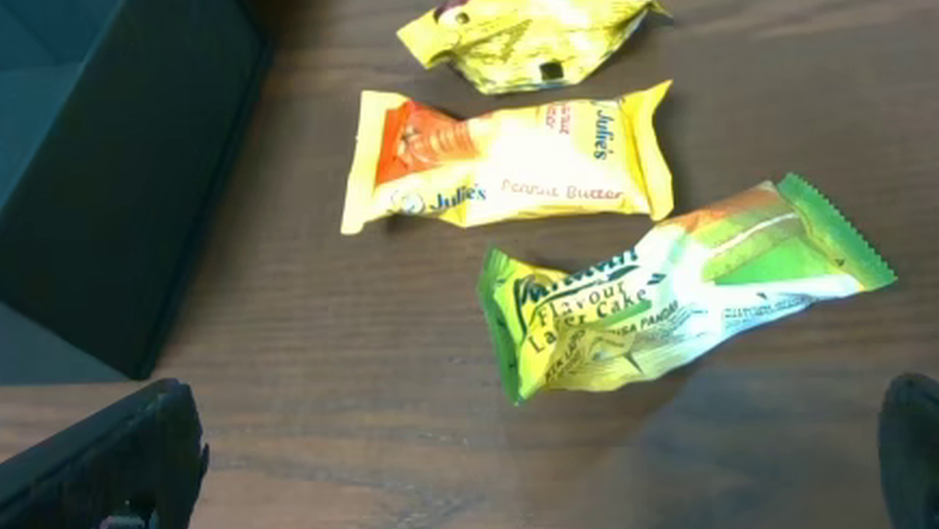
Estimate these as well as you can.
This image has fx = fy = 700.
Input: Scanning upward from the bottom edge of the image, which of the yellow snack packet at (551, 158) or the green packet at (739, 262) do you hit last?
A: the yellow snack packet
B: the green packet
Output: A
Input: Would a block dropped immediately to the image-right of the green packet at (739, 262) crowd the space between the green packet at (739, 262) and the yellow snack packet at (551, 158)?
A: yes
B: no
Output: B
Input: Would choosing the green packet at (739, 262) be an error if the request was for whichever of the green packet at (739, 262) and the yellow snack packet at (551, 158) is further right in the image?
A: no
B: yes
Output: A
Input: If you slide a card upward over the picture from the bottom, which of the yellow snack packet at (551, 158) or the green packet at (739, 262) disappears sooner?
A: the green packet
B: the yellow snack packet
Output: A
